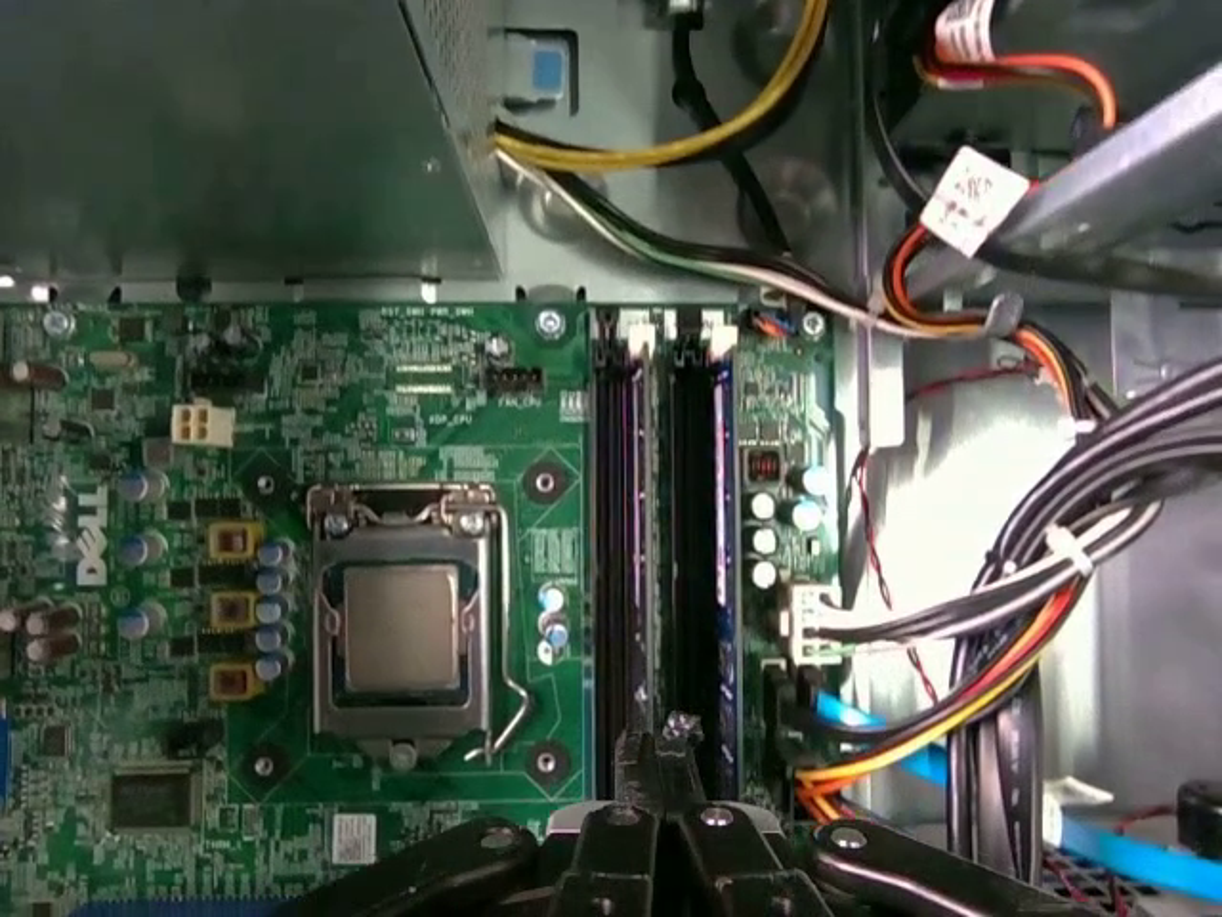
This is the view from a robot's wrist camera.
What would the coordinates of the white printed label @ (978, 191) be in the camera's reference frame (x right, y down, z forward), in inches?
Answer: [2.6, -2.0, 5.3]
